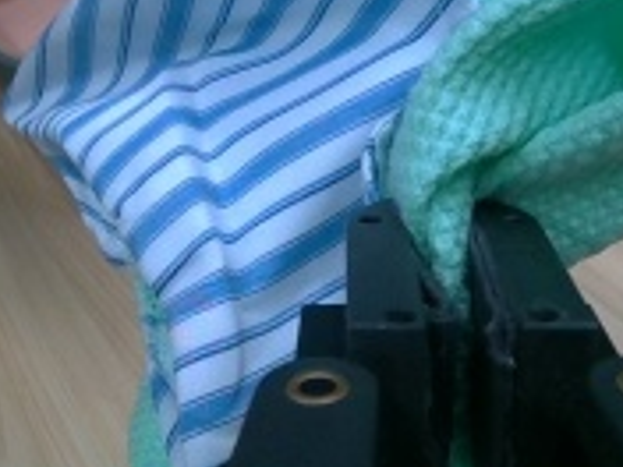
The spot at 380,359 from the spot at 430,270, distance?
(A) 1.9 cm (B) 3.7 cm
A

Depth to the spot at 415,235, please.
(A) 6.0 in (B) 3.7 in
B

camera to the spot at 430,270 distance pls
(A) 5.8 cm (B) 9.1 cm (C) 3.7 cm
B

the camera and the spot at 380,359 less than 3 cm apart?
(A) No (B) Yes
A

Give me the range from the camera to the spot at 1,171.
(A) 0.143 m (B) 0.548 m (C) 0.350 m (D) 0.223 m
C

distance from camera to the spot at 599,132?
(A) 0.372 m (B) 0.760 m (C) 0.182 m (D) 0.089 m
D

